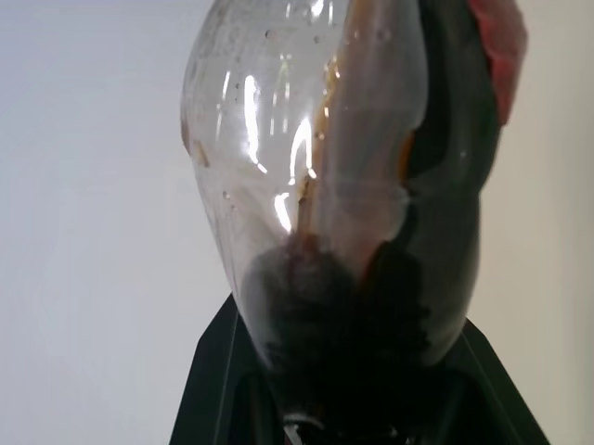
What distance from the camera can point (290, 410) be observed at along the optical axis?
0.206 feet

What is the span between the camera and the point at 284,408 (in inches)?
2.50

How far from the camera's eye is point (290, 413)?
0.207 ft

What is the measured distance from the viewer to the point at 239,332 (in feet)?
0.223

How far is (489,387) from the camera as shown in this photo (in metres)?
0.063

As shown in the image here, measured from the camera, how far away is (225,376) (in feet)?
0.202

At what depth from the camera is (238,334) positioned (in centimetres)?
6.8

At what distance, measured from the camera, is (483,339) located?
0.075 metres
